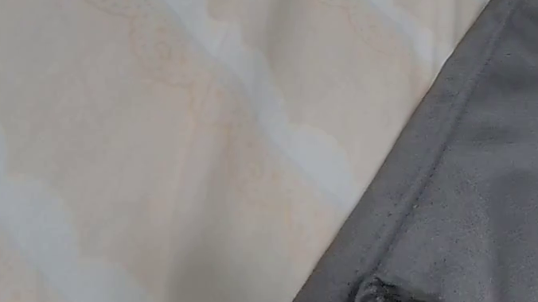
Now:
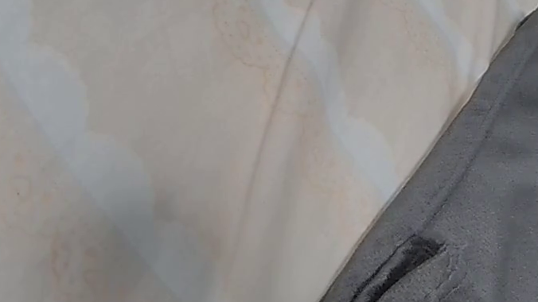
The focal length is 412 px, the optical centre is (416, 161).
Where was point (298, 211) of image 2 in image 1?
[237, 231]
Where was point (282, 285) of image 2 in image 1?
out of view
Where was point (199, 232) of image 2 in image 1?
[126, 265]
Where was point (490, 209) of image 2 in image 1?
[474, 203]
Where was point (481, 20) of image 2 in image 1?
[440, 5]
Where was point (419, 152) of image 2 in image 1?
[381, 152]
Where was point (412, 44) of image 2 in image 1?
[360, 38]
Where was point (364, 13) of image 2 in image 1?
[300, 15]
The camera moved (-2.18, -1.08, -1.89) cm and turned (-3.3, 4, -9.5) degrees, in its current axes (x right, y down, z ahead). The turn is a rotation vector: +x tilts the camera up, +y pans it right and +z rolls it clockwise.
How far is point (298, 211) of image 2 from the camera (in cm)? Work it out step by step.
Match in image 1: (237, 231)
Lens distortion: too large to triangulate
Depth by eye ≈ 12.1 cm
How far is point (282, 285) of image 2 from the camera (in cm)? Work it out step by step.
Match in image 1: out of view, so can't triangulate
Depth by eye ≈ 11.2 cm
